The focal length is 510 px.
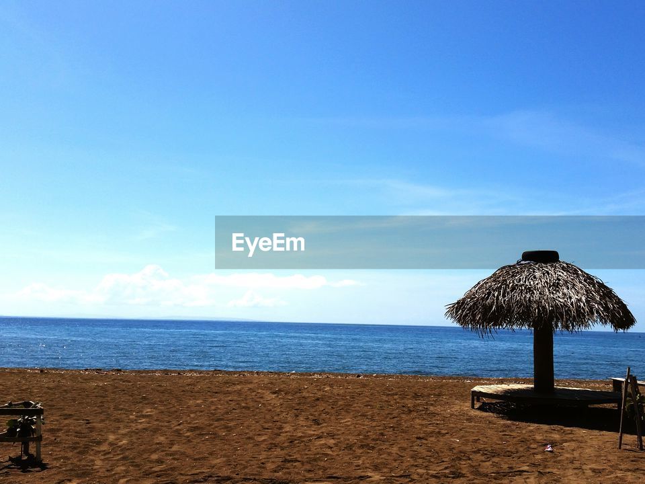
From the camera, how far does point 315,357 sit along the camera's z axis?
56730 mm

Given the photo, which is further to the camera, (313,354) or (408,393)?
(313,354)

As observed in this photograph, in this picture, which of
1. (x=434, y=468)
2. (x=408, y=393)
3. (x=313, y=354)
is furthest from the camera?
(x=313, y=354)

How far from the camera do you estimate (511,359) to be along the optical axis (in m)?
54.8

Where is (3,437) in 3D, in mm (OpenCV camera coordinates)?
(-4824, 2967, 7967)

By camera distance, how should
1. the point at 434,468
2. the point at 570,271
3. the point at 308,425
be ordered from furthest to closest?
the point at 570,271, the point at 308,425, the point at 434,468

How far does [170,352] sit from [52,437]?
5310 centimetres

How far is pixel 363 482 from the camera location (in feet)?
23.8

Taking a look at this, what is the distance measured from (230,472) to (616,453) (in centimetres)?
665

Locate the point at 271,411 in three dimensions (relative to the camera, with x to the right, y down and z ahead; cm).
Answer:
(-130, 433, 1312)

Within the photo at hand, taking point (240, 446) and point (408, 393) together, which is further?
point (408, 393)

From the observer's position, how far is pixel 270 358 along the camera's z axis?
53.0 meters

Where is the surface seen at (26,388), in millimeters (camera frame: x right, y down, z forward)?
(-9185, 4560, 16314)

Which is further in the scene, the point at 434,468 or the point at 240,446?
the point at 240,446

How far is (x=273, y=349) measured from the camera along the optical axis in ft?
232

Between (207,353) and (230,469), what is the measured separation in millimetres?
53790

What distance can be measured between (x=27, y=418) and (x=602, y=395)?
1214 centimetres

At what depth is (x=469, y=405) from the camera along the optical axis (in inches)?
558

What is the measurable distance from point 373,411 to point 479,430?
3158 mm

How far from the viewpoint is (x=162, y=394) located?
51.1 ft

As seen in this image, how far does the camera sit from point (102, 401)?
14.1m

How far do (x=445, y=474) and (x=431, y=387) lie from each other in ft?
36.1

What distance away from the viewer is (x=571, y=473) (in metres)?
7.62
